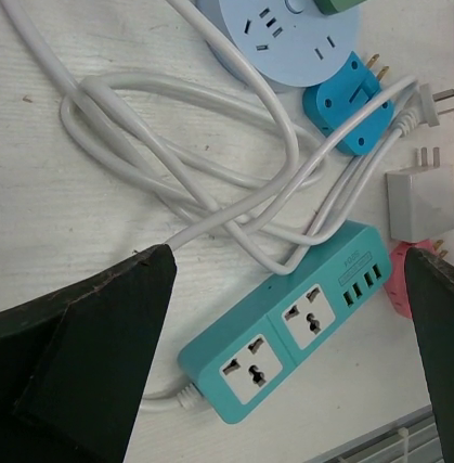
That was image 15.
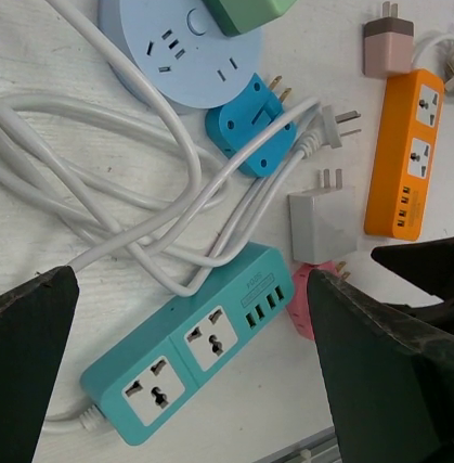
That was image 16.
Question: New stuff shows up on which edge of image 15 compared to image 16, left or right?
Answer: left

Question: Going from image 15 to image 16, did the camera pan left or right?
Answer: right

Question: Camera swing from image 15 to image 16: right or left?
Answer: right

